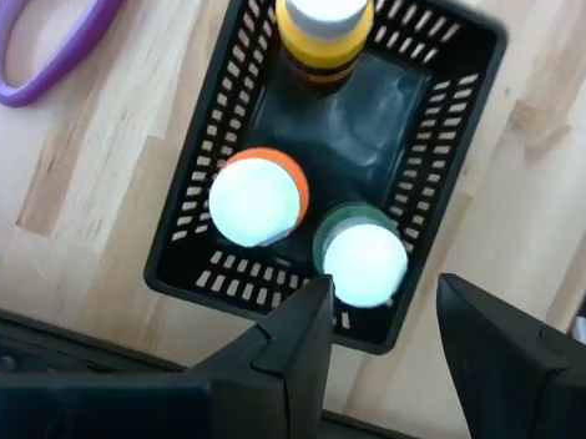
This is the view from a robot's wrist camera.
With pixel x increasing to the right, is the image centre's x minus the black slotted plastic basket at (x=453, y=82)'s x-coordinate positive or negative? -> Negative.
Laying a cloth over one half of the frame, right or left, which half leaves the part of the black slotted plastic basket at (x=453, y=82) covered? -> Right.
